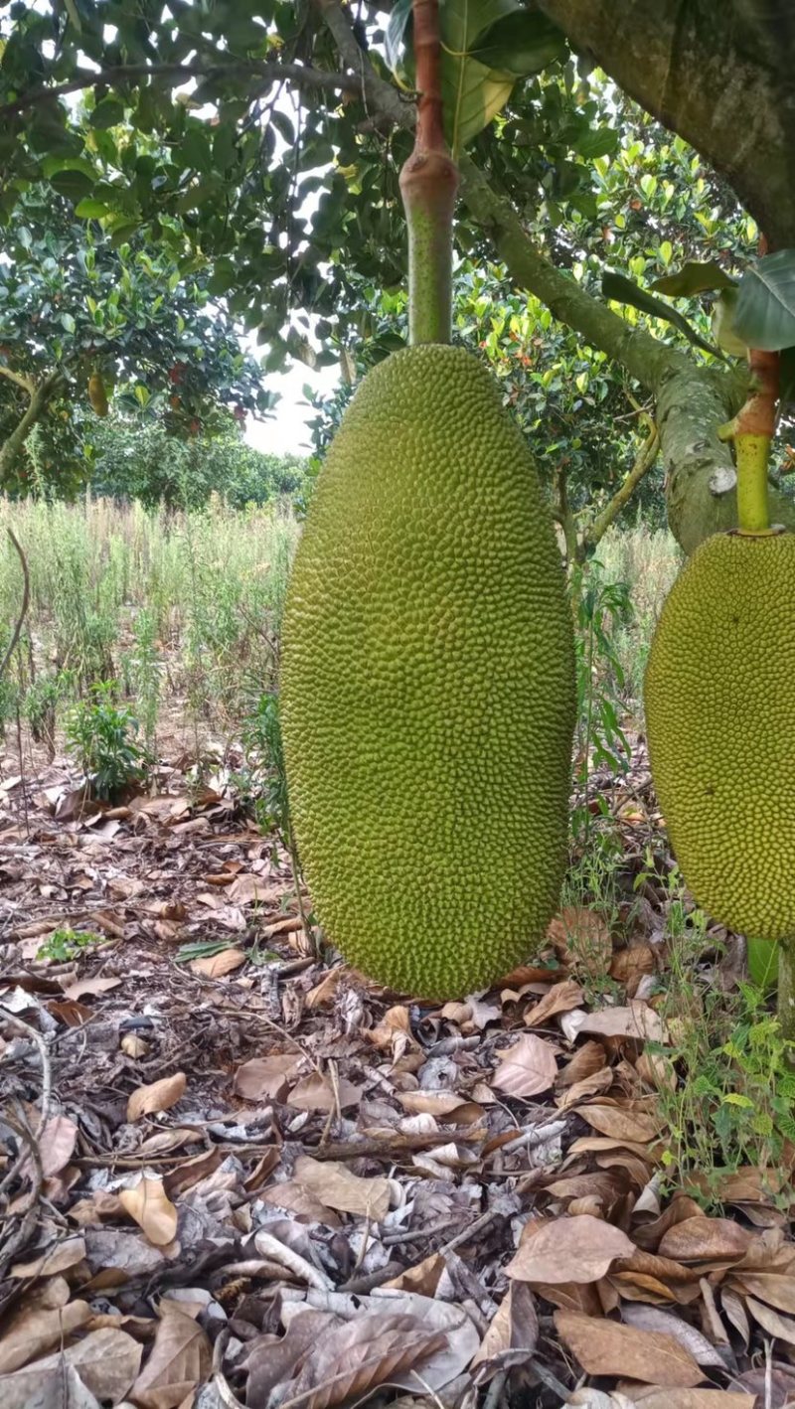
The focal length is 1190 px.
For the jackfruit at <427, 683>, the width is 25.1 centimeters.
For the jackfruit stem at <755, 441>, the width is 3.1 centimeters.
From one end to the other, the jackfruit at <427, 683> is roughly 55.9 centimeters.
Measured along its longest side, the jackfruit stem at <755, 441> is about 15.4 centimeters.
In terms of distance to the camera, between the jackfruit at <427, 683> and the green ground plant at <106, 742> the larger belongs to the green ground plant.
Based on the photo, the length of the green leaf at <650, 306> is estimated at 11.9 centimeters.
